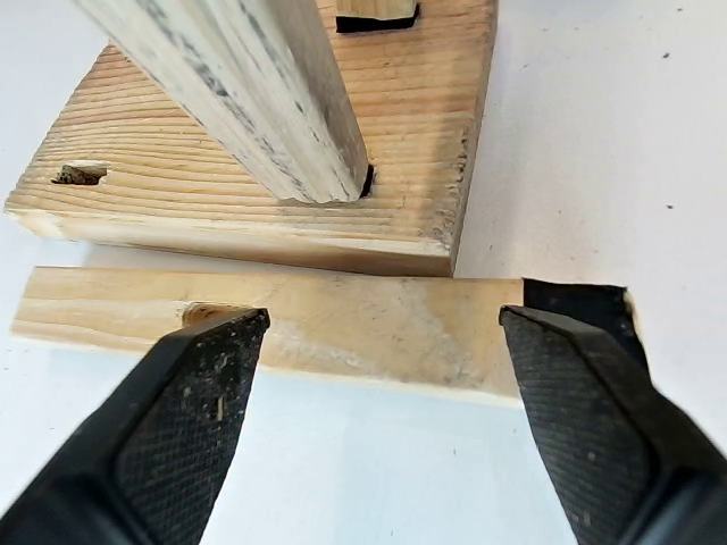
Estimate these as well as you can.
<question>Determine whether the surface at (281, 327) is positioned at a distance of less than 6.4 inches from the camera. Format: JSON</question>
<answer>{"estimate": true}</answer>
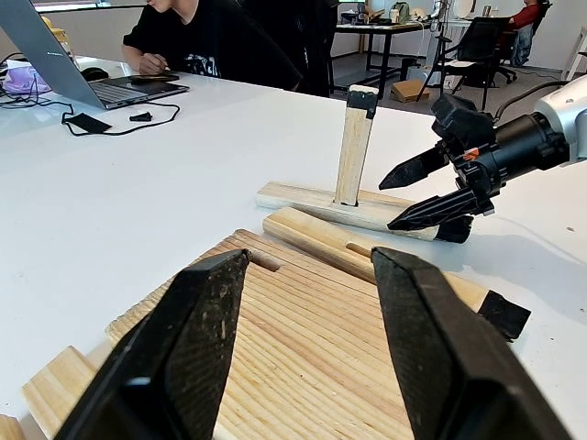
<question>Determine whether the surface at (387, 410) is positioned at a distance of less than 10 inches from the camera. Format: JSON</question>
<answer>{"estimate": true}</answer>
